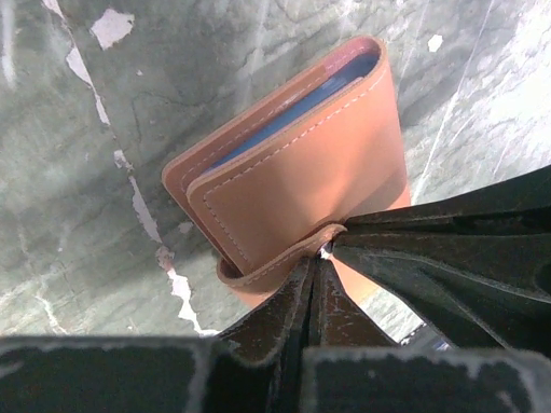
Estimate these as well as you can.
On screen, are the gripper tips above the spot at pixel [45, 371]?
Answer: yes
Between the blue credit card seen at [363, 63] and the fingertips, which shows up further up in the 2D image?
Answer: the blue credit card seen at [363, 63]
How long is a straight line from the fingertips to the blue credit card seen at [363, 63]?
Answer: approx. 2.7 in
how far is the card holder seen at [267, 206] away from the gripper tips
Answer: approx. 1.5 in
